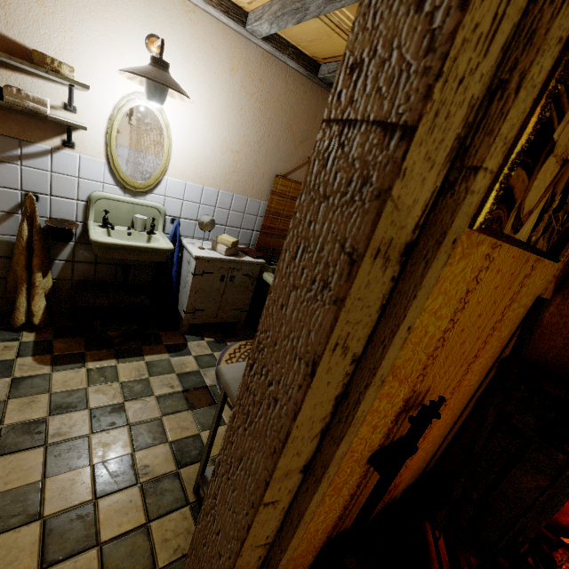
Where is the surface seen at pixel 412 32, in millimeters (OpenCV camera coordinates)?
(193, -382, 431)

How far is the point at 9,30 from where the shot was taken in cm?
182

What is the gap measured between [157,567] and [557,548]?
7.83ft

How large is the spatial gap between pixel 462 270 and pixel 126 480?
1956mm

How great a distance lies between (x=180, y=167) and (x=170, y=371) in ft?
6.16

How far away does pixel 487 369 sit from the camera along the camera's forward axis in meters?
1.55

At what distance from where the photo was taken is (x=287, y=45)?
2648 mm

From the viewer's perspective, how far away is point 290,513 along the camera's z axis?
83 cm

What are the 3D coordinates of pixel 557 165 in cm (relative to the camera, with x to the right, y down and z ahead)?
(76, -33, 79)

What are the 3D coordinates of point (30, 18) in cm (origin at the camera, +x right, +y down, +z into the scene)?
(-164, -172, 184)

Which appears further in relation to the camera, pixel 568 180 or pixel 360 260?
pixel 568 180

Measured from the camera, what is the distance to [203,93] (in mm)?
2543

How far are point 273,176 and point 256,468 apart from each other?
3079mm

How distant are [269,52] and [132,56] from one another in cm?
122

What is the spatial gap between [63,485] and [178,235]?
208 cm

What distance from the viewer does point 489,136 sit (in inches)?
18.7

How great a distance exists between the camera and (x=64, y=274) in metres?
2.58

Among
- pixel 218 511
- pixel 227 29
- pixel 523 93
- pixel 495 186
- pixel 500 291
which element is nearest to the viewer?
pixel 523 93

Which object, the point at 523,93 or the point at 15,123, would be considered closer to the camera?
the point at 523,93

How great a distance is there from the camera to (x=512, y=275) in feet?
3.38

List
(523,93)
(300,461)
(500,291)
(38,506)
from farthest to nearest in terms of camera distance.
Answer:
(38,506)
(500,291)
(300,461)
(523,93)

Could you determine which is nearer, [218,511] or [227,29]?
[218,511]

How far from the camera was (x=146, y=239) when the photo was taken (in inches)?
104
